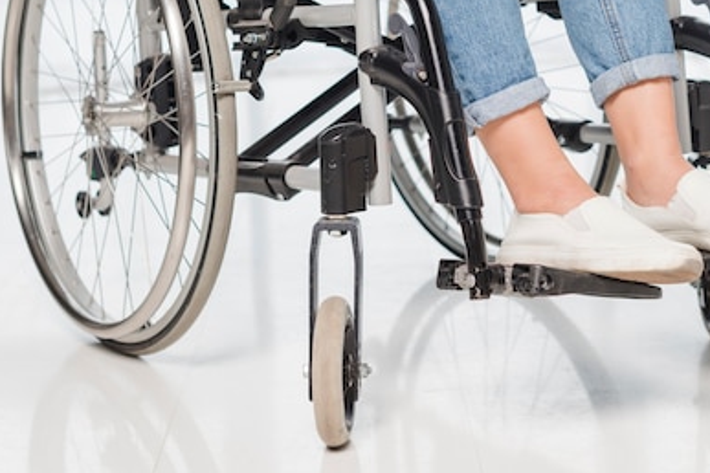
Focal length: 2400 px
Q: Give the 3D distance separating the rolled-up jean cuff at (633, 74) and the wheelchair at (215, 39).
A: ~49.1 cm
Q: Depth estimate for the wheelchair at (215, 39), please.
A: ~281.0 cm
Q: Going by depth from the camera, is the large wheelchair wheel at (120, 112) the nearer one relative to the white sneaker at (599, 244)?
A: No
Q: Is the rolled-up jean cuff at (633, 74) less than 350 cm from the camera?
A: Yes
